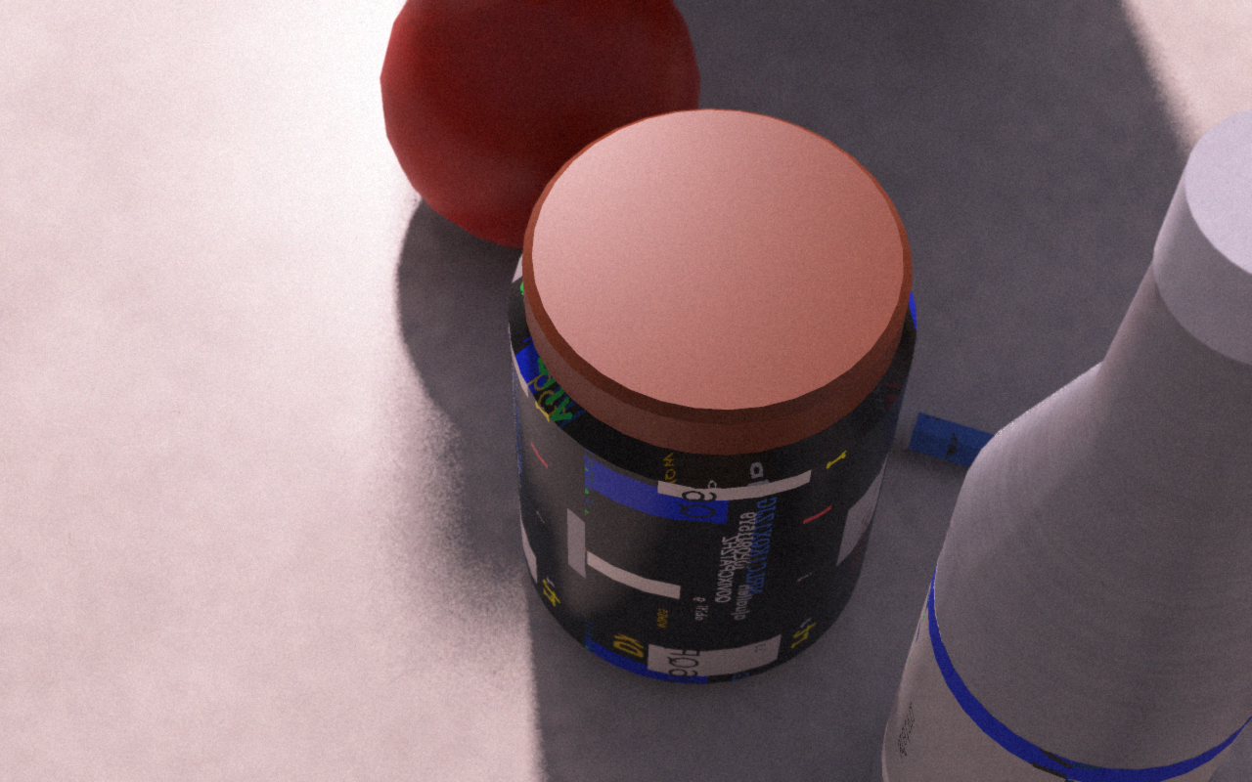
Tell me how far into the scene the jar at pixel column 706, row 389 sits, measured from the camera. In inches, please.
Answer: roughly 14.7 inches
Say the depth of point column 551, row 657. In inches, please.
Answer: roughly 18.5 inches
Looking at this photo, what's the depth of point column 999, row 418 (inches)?
Answer: roughly 20.0 inches
whats closer to the camera point column 820, row 538 or point column 115, row 475
Answer: point column 820, row 538
Which of point column 236, row 567 and point column 1216, row 275 is the camera farther from?
Answer: point column 236, row 567
